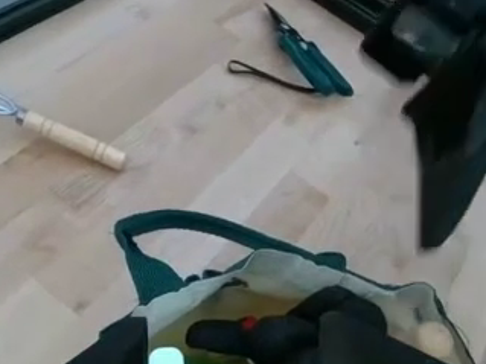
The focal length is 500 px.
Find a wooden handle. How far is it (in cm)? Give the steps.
Location: (70, 139)
Edges: (24, 117), (124, 163)
Size in pixels = √((124 − 24)² + (163 − 117)²) = 110 px
Actual size ≈ 9.3 cm
Distance = focal length × actual size ÷ size in pixels = 500 × 9.3 ÷ 110 = 42.3 cm
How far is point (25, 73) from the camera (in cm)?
47.7
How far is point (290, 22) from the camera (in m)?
0.630
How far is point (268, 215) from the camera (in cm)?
45.8
